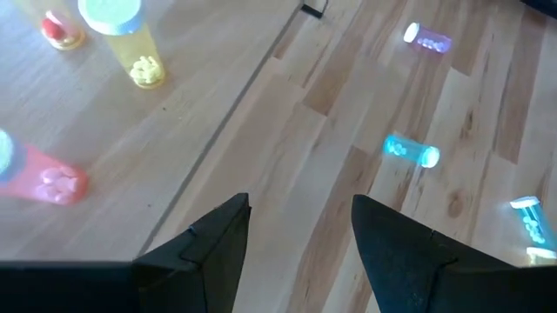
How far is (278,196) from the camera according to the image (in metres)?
0.330

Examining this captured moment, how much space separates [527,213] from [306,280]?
29.7 centimetres

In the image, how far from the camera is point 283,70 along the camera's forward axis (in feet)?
1.243

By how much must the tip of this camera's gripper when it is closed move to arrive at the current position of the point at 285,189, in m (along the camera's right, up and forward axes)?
(-0.005, -0.018, 0.224)

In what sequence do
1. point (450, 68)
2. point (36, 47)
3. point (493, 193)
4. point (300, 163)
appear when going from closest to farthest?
point (36, 47) < point (300, 163) < point (493, 193) < point (450, 68)

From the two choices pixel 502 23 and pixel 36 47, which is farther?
pixel 502 23

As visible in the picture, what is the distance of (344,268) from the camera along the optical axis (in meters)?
0.318

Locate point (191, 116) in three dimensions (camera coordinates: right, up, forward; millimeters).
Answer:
(-59, 28, 186)

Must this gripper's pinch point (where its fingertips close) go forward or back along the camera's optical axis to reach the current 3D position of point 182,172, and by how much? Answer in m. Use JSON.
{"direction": "forward", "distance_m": 0.066}

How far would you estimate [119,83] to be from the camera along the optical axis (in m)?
0.185

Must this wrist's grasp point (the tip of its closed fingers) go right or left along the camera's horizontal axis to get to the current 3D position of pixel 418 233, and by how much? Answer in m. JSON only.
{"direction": "right", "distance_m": 0.026}

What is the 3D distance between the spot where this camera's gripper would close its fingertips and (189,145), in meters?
0.103

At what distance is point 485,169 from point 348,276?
243mm

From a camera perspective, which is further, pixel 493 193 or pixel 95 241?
pixel 493 193

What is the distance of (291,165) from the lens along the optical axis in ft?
1.124

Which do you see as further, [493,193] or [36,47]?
[493,193]

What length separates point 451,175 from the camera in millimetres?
370

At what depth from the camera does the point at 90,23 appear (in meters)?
0.131

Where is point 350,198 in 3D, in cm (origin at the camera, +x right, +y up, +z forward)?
(8.5, -4.8, 34.2)

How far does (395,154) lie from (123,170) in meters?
0.313

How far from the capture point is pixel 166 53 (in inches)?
7.75

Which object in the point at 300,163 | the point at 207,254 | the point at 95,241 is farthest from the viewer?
the point at 300,163

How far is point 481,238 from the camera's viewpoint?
1.151ft

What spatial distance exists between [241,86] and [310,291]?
23.1cm

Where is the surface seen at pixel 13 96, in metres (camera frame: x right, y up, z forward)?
(-0.166, 0.038, 0.173)

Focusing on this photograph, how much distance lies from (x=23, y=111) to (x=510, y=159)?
0.528 metres

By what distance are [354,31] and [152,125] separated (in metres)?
0.345
